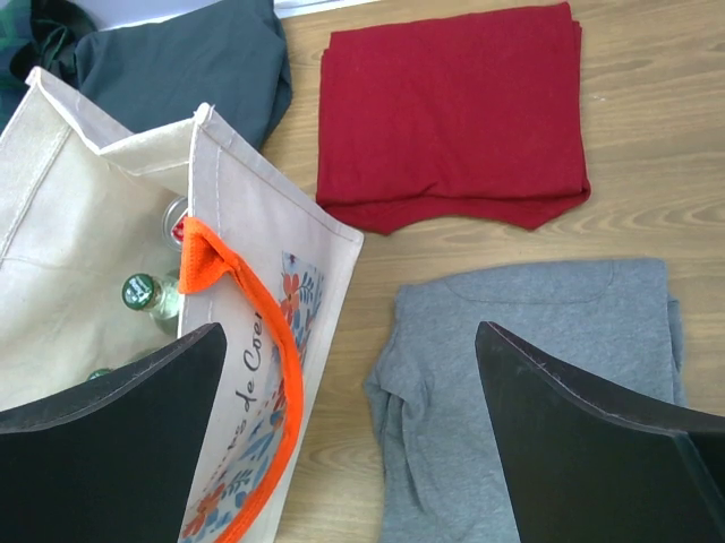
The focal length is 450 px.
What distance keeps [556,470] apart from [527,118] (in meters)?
0.422

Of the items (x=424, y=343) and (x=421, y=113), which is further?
(x=421, y=113)

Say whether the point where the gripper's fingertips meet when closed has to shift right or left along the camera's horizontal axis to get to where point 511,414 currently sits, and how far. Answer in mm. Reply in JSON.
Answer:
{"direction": "right", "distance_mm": 44}

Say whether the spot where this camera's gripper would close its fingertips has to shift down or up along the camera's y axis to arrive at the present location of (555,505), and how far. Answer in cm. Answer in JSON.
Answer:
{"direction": "down", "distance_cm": 2.7}

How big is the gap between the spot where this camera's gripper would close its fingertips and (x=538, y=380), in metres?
0.069

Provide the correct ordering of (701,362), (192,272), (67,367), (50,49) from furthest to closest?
(50,49) → (701,362) → (67,367) → (192,272)

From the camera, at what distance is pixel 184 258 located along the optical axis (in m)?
0.214

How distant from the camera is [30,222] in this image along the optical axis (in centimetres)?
28.7

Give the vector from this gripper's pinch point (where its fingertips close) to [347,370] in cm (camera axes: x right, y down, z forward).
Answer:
(-1.2, 7.7, 29.8)

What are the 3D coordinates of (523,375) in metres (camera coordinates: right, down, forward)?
(0.037, 0.024, 0.105)

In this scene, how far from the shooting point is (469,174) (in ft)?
1.452

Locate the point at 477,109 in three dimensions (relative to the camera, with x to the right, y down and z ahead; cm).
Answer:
(11.5, -16.9, 45.5)

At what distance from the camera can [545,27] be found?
0.457m

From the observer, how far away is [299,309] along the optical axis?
35.9 cm

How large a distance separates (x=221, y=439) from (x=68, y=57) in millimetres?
569

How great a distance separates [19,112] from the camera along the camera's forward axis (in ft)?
0.869

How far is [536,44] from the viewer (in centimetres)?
45.6

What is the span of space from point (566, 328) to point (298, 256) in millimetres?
236

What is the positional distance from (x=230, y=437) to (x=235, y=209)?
0.138 m

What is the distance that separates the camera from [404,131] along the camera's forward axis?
0.467 meters

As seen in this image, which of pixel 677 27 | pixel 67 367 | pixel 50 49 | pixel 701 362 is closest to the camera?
pixel 67 367

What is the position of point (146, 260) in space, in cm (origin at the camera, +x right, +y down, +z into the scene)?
(-19.1, -1.2, 38.7)

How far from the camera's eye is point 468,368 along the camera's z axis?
0.397m

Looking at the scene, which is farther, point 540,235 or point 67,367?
point 540,235

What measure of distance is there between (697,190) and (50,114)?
0.522m

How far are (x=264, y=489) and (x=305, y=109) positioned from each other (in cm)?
40.4

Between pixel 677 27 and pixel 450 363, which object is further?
pixel 677 27
